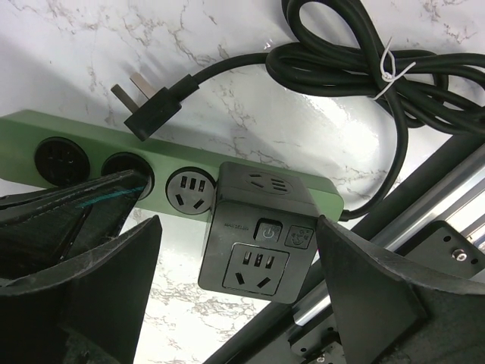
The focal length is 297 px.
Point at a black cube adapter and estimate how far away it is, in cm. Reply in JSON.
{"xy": [227, 261], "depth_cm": 16.0}
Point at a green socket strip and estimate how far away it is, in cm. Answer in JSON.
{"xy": [89, 128], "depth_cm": 20.9}
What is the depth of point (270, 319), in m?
0.32
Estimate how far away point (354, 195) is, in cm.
24.5
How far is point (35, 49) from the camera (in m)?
0.20
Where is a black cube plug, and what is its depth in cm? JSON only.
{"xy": [261, 220], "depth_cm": 15.0}
